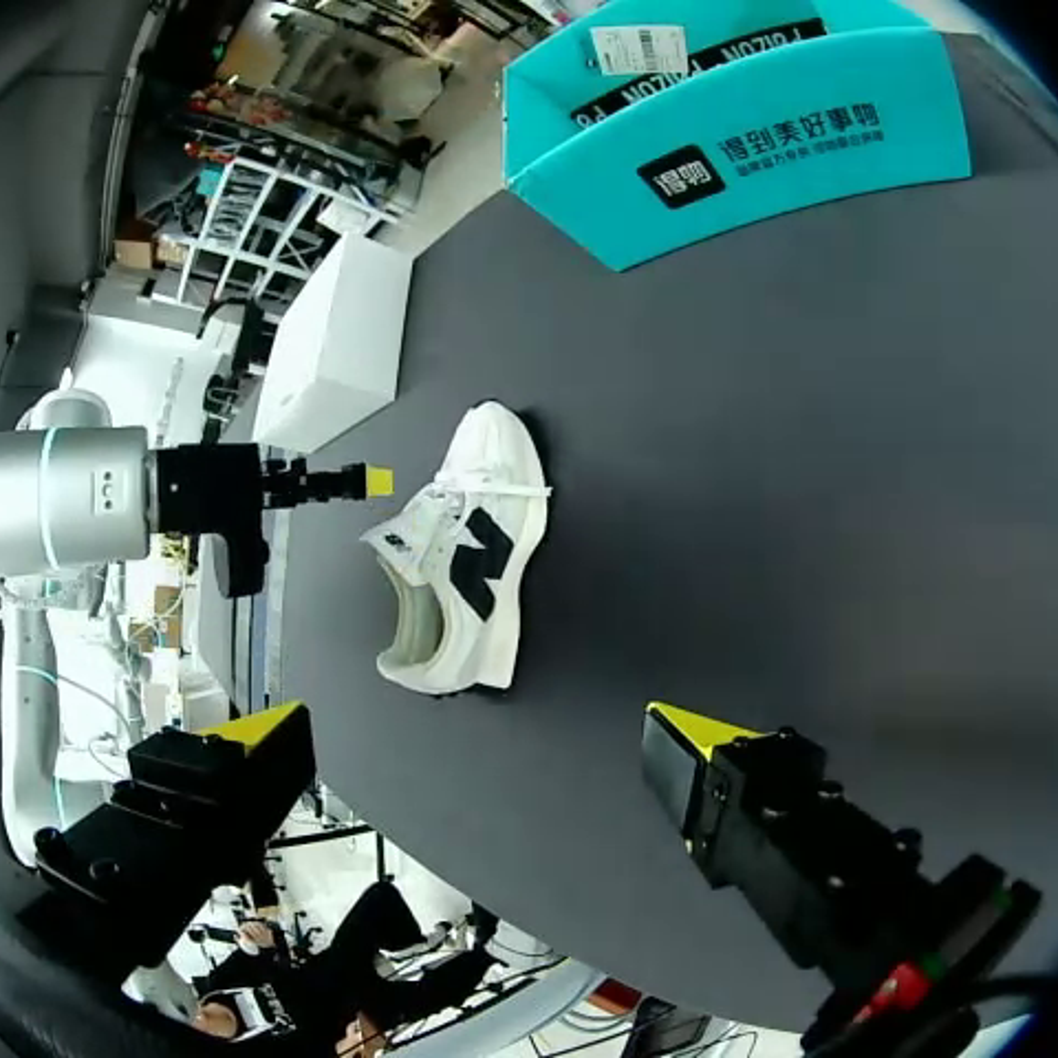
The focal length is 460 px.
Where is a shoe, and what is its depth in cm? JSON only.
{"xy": [455, 552], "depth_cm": 40.3}
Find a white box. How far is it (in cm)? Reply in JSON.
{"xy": [331, 373], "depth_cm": 62.1}
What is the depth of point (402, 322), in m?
0.713
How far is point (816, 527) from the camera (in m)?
0.248
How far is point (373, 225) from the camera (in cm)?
299.2
